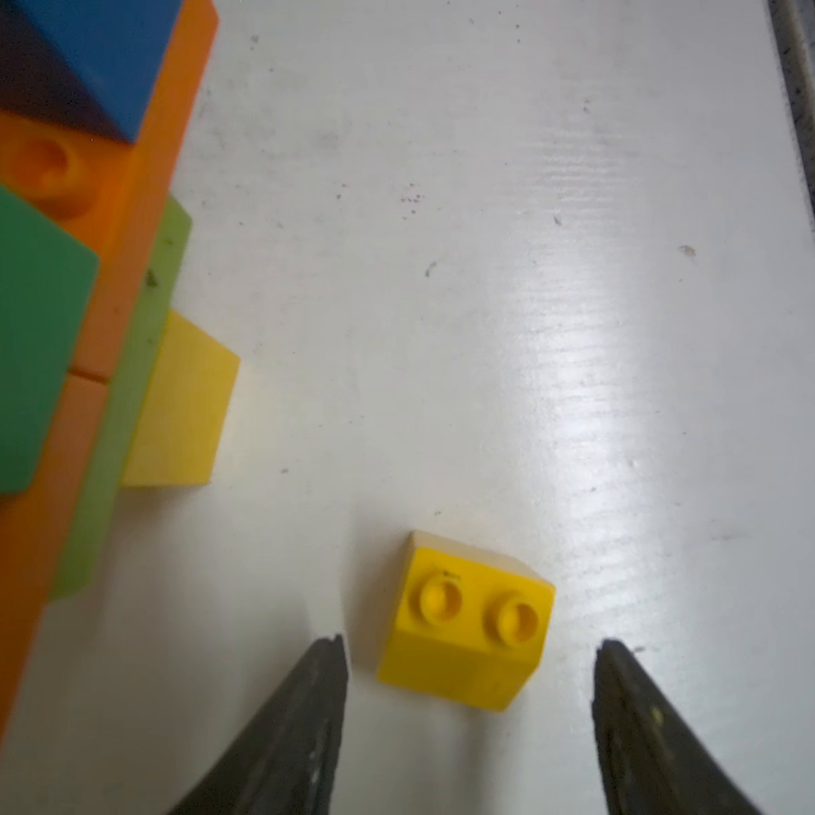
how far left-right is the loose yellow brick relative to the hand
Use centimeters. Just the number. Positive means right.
-0.1
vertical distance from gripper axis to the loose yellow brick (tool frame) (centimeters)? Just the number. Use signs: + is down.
-0.9
